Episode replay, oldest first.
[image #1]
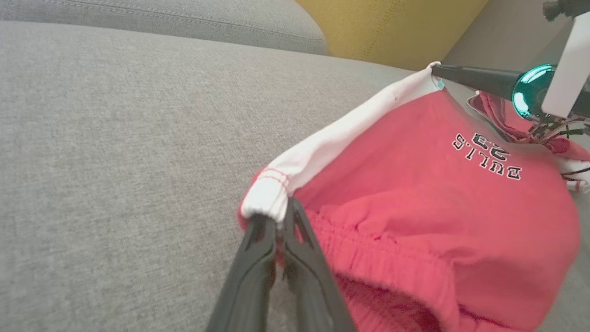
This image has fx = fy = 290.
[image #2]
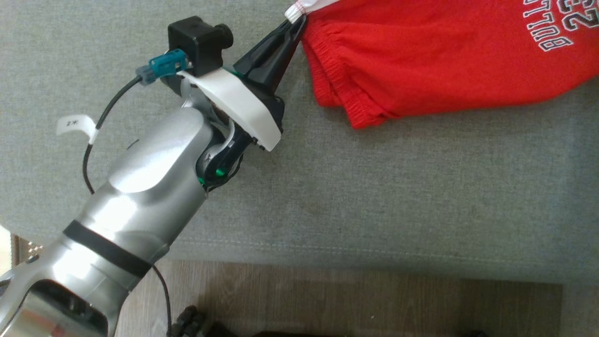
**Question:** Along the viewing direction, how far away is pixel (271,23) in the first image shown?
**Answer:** Around 50.7 centimetres.

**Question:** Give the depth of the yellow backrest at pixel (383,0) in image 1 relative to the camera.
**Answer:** Close to 56.9 centimetres.

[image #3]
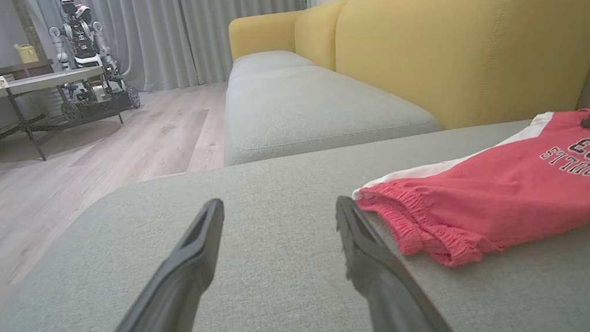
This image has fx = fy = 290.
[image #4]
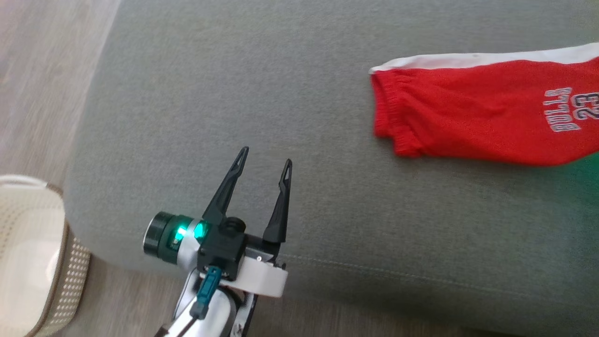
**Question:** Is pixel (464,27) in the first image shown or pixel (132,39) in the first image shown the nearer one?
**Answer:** Pixel (132,39) in the first image shown is the nearer one.

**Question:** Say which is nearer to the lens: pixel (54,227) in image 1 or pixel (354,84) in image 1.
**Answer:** Pixel (54,227) in image 1 is the nearer one.

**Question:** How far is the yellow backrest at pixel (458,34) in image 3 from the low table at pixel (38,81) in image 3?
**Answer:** Estimated: 215.0 centimetres.

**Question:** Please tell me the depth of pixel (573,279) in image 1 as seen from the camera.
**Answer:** Pixel (573,279) in image 1 sits about 23.6 centimetres away.

